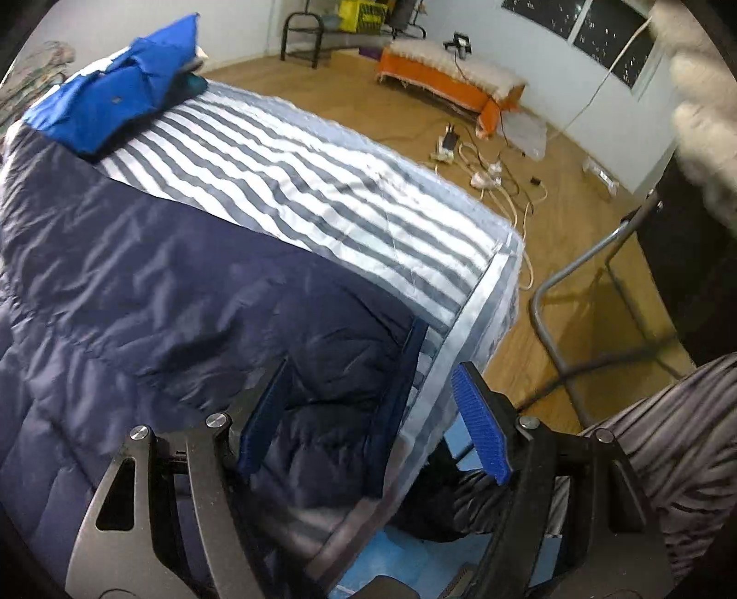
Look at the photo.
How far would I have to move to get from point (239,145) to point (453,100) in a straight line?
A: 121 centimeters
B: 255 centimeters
A

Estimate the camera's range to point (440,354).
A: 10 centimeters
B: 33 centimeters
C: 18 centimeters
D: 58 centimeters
C

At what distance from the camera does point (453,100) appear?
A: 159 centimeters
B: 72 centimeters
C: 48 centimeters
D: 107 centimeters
D

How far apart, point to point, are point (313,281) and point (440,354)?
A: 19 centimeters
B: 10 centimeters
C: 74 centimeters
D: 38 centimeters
B

